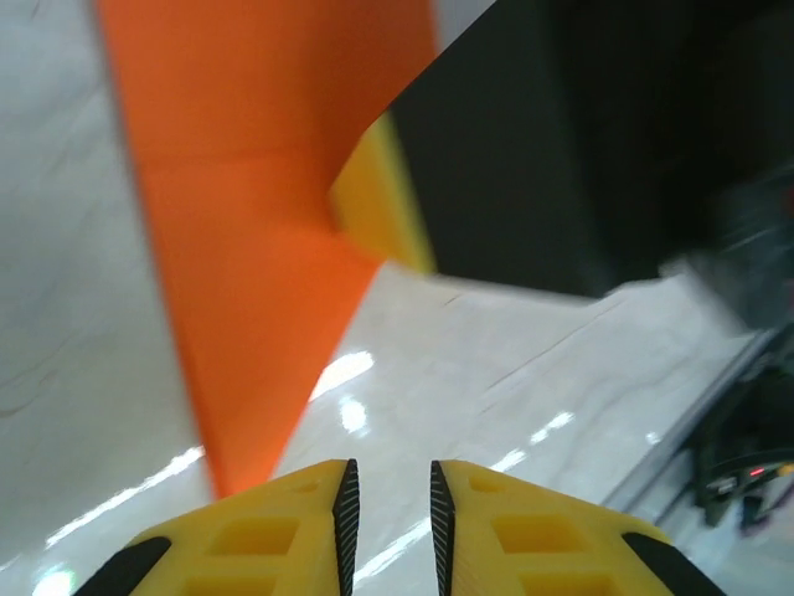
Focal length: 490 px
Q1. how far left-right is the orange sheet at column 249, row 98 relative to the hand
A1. 1.4 inches left

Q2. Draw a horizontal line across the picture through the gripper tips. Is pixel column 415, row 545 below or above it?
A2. below

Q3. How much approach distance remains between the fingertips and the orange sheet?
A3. 2.3 inches

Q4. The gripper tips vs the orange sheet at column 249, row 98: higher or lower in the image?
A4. lower

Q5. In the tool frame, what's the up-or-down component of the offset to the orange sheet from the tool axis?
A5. 2.5 inches up

